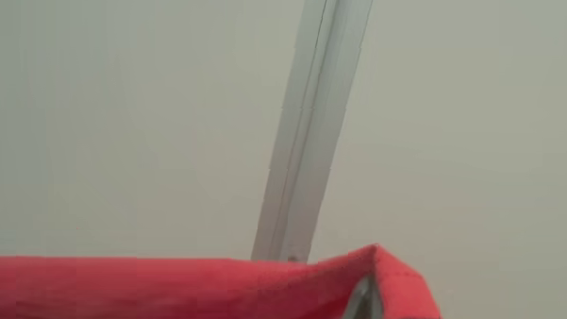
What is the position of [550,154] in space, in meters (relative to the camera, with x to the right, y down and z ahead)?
(0.208, -0.007, 0.344)

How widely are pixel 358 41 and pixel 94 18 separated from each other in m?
0.279

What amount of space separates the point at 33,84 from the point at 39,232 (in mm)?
159

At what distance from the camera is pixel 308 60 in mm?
448

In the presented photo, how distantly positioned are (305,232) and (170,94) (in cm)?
19.2

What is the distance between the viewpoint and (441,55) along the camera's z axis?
0.388 meters

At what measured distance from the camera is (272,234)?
18.01 inches

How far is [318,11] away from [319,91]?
0.224ft

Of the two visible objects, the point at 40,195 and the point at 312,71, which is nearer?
the point at 312,71

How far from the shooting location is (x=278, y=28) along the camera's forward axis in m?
0.459

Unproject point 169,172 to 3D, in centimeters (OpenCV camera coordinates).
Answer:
(-11.3, 1.5, 50.3)

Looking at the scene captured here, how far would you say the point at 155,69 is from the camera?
0.511 meters

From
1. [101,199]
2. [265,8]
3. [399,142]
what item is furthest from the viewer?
[101,199]

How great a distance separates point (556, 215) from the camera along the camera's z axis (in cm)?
33.8

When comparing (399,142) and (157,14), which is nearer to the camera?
(399,142)

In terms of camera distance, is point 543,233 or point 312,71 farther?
point 312,71

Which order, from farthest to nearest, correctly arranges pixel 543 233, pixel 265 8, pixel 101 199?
pixel 101 199, pixel 265 8, pixel 543 233

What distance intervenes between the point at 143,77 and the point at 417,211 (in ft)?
0.995

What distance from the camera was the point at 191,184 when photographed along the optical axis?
493 millimetres

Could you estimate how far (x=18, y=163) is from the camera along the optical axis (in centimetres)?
58.0

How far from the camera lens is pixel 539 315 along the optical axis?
33.7cm

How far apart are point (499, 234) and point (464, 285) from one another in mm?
53

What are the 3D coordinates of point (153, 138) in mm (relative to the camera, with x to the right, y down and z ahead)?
(-128, -18, 511)
